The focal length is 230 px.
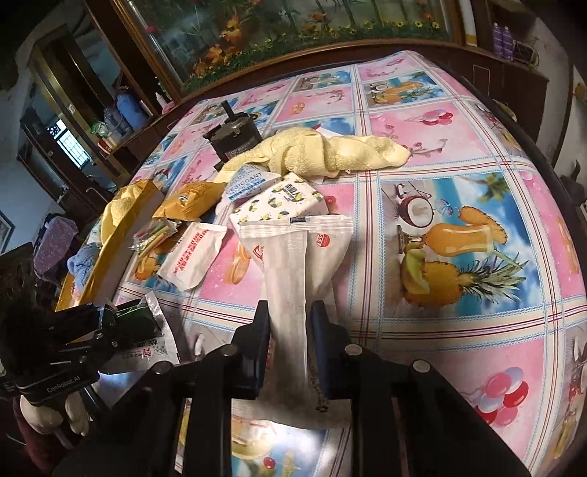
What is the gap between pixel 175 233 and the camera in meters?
0.250

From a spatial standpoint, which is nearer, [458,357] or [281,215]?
[458,357]

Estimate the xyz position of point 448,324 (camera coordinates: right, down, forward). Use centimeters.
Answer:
(9.7, 4.6, 10.9)

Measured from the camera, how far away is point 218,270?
0.196 meters

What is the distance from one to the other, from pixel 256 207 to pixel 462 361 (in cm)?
19.0

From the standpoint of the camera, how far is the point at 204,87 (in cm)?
110.3

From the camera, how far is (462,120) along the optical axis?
0.177 m

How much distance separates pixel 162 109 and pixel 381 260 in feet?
5.733

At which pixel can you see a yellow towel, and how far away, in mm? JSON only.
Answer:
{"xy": [323, 150], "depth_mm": 180}

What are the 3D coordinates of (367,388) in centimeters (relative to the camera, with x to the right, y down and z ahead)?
(2.3, 4.3, 5.7)

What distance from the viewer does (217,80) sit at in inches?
41.63

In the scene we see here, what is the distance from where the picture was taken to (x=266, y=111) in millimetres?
373

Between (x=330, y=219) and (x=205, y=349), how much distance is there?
0.444ft

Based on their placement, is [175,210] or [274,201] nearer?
[274,201]

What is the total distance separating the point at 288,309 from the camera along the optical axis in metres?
0.107

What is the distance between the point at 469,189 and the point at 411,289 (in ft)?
0.353

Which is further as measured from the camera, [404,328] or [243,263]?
[243,263]

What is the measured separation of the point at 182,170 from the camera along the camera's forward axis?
1.161ft

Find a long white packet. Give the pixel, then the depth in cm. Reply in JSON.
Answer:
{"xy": [297, 264], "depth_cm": 11.8}
